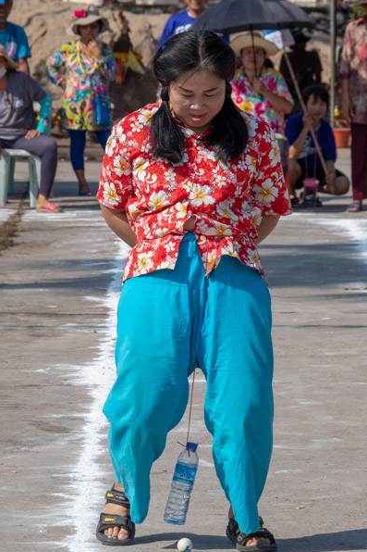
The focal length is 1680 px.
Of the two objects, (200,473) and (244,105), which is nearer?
(200,473)

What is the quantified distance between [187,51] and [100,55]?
39.4 feet

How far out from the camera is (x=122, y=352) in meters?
5.20

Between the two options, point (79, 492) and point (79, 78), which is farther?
point (79, 78)

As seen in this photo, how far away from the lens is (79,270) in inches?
461

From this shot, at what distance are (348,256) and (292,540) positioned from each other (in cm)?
737

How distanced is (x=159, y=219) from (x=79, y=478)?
4.11 ft

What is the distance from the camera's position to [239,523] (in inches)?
203

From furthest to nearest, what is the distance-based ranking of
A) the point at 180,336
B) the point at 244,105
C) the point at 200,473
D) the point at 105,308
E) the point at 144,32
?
the point at 144,32
the point at 244,105
the point at 105,308
the point at 200,473
the point at 180,336

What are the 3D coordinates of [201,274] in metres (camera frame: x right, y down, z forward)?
(0.06, 0.00, 5.20)

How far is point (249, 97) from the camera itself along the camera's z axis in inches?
609

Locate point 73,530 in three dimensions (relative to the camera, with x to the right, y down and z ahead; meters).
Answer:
(-0.36, 0.82, 5.43)

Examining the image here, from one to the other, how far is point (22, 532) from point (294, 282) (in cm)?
601

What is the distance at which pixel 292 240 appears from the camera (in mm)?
13531

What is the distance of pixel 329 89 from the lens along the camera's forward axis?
29.4m

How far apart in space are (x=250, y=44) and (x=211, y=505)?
1026cm

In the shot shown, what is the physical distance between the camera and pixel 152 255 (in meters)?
5.23

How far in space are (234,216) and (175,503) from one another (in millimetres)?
917

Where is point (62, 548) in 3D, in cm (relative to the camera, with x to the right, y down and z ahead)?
(-38, 85, 523)

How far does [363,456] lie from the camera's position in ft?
21.0

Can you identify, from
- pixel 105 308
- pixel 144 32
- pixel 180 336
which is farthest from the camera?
pixel 144 32

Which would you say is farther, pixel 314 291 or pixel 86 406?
pixel 314 291

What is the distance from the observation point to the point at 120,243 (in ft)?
43.6
